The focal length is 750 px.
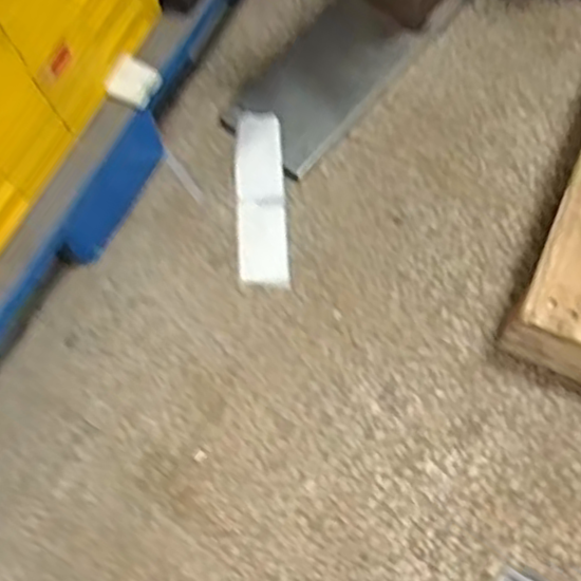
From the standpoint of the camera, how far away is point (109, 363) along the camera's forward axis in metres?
0.910

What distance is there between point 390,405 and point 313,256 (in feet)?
0.688

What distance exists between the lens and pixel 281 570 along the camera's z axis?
822 mm

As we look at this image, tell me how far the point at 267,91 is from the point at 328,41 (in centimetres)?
11.8

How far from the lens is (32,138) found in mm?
796

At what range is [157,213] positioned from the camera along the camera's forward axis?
38.63 inches

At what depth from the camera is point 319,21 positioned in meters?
1.035

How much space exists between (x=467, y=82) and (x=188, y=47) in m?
0.371

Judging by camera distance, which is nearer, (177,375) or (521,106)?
(177,375)

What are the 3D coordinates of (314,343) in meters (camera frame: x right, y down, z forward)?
(0.029, 0.064, 0.904)

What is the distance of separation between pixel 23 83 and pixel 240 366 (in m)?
0.387

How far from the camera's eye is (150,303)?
93.4 centimetres

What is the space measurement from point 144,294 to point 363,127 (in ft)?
1.184

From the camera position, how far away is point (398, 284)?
92.8cm

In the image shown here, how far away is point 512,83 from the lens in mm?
1011

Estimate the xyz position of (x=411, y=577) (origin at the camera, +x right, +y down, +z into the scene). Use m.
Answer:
(0.132, 0.314, 0.814)

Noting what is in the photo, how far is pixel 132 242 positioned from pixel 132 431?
0.245 m

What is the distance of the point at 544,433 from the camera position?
0.861 meters

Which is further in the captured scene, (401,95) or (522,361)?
(401,95)

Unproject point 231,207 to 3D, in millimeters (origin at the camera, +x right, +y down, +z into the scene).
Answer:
(-76, -107, 978)
